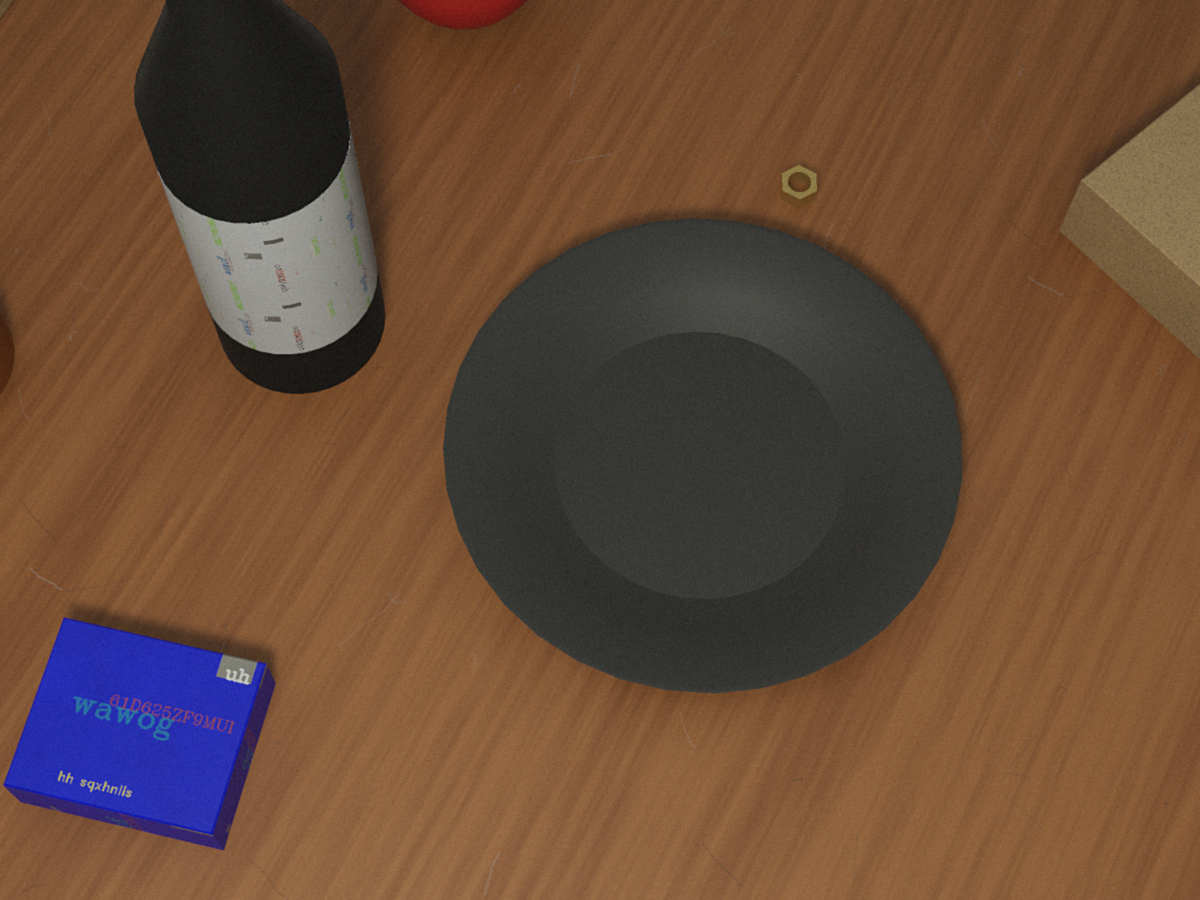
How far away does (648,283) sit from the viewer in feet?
2.974

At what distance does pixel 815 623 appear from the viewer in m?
0.839

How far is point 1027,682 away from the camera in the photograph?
2.774 ft

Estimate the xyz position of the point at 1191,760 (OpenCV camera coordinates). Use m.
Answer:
(0.245, 0.129, 0.832)

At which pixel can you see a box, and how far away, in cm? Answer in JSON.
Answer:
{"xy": [141, 733], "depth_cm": 80.4}

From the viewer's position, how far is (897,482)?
34.19 inches

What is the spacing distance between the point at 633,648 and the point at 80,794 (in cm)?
22.9

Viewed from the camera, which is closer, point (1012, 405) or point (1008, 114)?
point (1012, 405)

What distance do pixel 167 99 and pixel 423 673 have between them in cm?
26.7

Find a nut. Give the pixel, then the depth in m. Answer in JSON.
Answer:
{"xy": [798, 177], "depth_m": 0.940}

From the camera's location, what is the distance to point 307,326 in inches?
33.15

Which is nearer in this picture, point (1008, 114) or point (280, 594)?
point (280, 594)

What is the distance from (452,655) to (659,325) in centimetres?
17.8

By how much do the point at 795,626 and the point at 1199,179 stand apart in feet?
0.894

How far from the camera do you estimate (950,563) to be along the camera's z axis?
867mm

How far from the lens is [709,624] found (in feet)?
2.775

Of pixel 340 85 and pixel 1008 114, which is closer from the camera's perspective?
pixel 340 85

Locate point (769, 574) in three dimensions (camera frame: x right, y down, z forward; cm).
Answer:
(7.3, 5.3, 86.0)

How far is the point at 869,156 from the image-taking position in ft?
3.116
